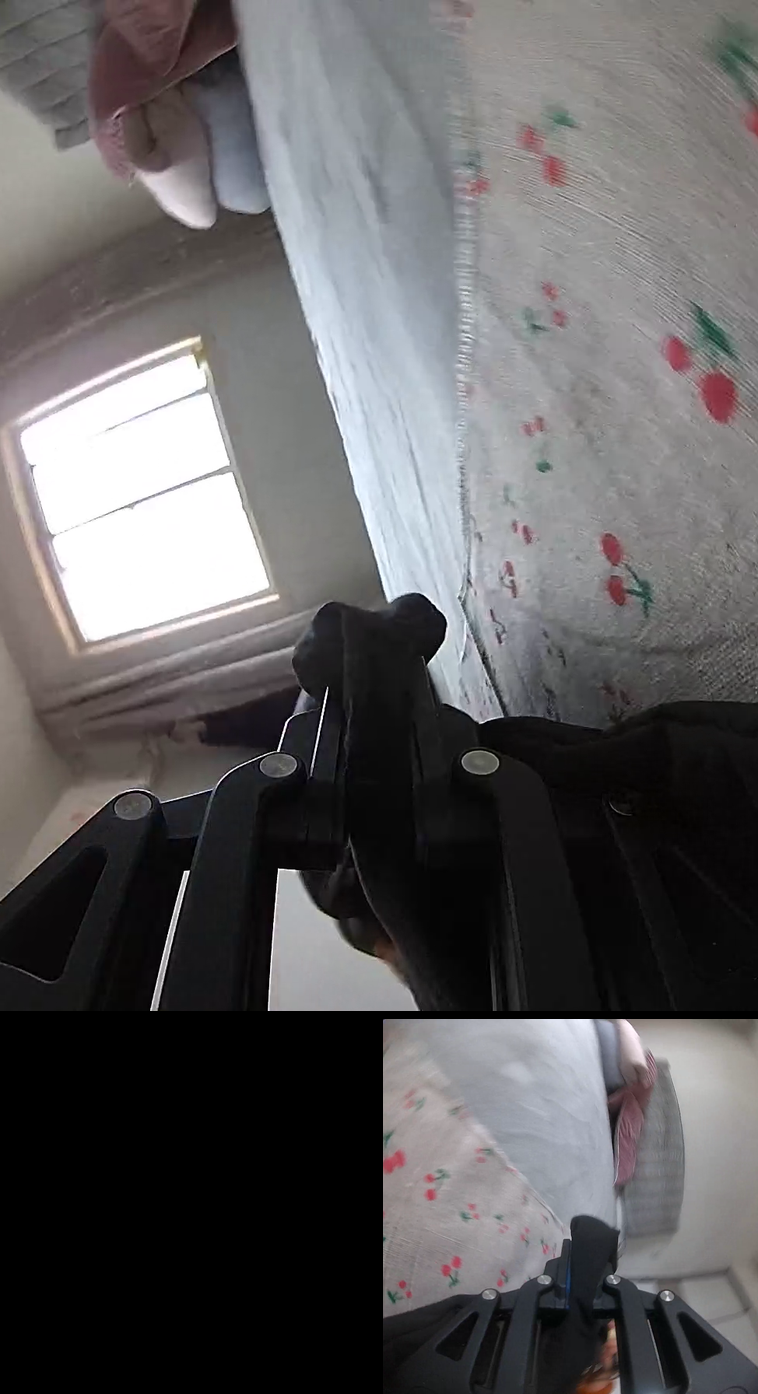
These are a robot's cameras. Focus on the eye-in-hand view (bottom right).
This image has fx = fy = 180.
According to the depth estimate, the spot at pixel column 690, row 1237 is 5.2 ft from the camera.
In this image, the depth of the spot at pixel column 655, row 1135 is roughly 4.5 ft.
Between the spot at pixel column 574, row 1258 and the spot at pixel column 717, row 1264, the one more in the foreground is the spot at pixel column 574, row 1258.
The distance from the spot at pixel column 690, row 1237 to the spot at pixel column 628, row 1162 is 3.9 ft.
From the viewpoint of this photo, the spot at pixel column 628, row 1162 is 3.9 ft away.
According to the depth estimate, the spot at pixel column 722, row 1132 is 4.0 ft from the camera.
